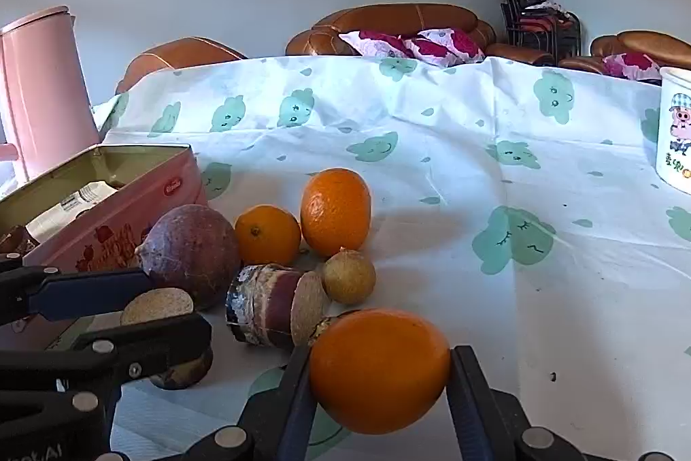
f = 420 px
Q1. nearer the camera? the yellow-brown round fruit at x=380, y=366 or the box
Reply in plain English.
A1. Between the yellow-brown round fruit at x=380, y=366 and the box, the one more in the foreground is the yellow-brown round fruit.

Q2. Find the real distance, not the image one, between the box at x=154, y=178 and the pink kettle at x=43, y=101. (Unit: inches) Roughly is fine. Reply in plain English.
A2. The direct distance between the box at x=154, y=178 and the pink kettle at x=43, y=101 works out to 14 inches.

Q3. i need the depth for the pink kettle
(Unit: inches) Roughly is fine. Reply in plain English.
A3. The pink kettle has a depth from the camera of 15 inches.

